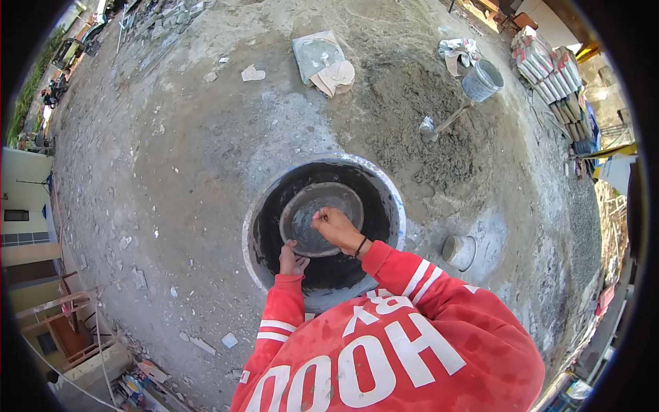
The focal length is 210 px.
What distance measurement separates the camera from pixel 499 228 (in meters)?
1.505

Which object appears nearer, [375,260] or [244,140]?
[375,260]

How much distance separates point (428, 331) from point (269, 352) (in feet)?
1.143

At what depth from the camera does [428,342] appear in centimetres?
19.5

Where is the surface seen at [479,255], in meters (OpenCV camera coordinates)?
(1.413, 0.394, 1.487)

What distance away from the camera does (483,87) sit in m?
1.197

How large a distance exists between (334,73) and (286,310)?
5.300ft

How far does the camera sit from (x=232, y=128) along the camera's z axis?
1.512 meters

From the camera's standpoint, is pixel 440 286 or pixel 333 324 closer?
pixel 440 286

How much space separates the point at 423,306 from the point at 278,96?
174.5 cm

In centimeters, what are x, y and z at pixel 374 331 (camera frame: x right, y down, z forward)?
(7.6, 17.8, 27.2)

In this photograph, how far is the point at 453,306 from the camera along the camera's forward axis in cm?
27.0

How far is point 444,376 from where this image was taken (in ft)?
0.464

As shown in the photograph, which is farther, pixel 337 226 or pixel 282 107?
pixel 282 107

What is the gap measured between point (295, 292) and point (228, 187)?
124.3 cm

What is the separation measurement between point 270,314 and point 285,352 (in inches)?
6.77

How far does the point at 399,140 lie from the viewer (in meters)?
1.482

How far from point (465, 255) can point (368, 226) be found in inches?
35.79

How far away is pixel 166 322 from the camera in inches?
64.06

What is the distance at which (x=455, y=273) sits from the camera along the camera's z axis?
1.456 meters

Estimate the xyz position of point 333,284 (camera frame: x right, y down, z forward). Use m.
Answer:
(0.044, 0.292, 0.819)
